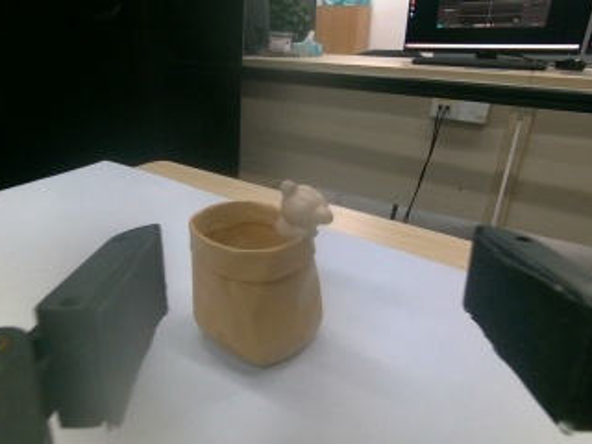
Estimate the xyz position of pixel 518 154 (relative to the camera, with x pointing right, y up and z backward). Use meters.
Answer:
(0.685, 0.208, -1.263)

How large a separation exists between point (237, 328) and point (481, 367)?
148 millimetres

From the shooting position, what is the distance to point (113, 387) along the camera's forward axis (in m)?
0.068

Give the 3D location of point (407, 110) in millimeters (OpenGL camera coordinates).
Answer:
(378, 380, -1377)

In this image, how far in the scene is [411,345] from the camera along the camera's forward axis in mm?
262

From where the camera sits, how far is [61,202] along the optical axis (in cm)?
45.4

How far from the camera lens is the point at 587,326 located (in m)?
0.065

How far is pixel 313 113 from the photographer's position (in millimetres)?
1573

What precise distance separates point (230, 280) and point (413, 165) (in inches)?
52.15

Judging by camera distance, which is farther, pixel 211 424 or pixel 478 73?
pixel 478 73

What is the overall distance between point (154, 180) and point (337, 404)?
400mm

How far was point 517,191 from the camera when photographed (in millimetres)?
1307

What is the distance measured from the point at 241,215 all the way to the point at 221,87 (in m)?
1.109

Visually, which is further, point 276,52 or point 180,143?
point 276,52

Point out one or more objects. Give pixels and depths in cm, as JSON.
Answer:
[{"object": "cup", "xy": [258, 282], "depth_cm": 21.7}]

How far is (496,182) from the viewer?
1.331 meters

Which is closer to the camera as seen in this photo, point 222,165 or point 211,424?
point 211,424

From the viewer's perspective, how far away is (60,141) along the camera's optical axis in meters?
0.896
